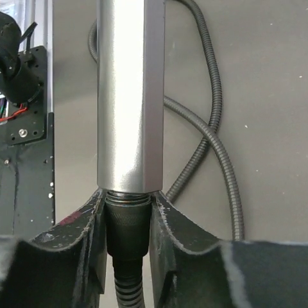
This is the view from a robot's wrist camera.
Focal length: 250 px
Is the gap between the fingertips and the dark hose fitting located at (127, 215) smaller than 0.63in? no
